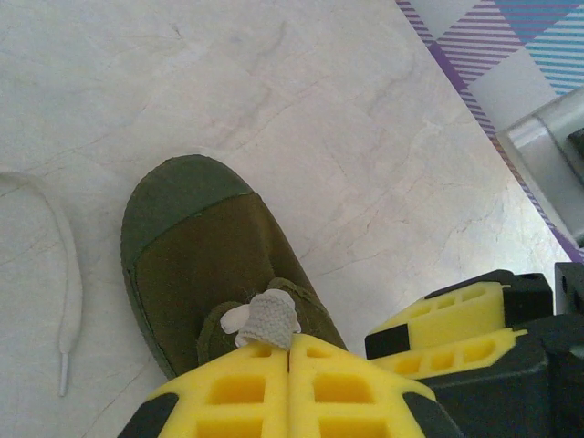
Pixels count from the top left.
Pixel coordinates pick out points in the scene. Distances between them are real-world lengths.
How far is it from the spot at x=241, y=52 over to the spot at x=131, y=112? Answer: Around 0.123 metres, point to point.
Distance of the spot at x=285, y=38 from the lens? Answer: I'd say 0.353 metres.
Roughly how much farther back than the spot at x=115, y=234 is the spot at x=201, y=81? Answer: By about 0.071 metres.
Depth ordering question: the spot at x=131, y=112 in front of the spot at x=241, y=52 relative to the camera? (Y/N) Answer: Y
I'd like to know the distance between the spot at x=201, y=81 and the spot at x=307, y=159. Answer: Close to 0.106 metres.
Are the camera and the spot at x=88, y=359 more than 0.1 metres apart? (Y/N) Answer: Y
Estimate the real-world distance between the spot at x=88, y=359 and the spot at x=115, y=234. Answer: Around 0.070 metres.
